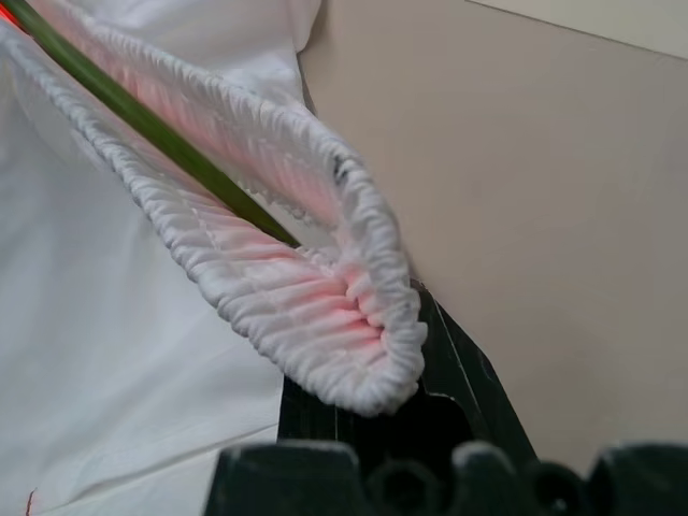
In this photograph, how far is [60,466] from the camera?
0.519ft

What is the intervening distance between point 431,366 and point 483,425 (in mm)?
10

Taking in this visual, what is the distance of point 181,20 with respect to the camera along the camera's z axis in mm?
214

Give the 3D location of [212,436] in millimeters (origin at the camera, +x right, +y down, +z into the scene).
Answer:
(-45, 63, 147)

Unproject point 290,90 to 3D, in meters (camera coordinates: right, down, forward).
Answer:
(-0.026, -0.086, 0.220)

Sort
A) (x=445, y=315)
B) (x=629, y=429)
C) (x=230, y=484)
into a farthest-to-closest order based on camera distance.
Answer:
(x=629, y=429), (x=445, y=315), (x=230, y=484)

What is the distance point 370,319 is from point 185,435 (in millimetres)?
117

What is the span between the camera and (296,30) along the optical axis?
9.58 inches

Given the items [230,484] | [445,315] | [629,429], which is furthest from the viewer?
[629,429]

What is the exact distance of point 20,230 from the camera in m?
0.209

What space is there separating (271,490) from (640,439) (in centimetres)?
14.5

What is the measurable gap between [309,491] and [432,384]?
0.073ft

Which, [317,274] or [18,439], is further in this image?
[18,439]

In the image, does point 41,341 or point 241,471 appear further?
point 41,341

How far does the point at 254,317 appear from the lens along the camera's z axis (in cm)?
6.3

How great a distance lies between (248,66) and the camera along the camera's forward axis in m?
0.223

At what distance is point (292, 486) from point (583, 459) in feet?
0.467

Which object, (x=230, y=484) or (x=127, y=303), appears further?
(x=127, y=303)

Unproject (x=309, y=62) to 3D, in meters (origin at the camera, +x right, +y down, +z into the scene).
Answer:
(-0.019, -0.116, 0.254)

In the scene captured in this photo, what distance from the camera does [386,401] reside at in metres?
0.057

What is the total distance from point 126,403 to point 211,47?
0.573ft

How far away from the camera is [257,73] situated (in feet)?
0.729

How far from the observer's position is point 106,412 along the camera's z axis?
0.530 ft
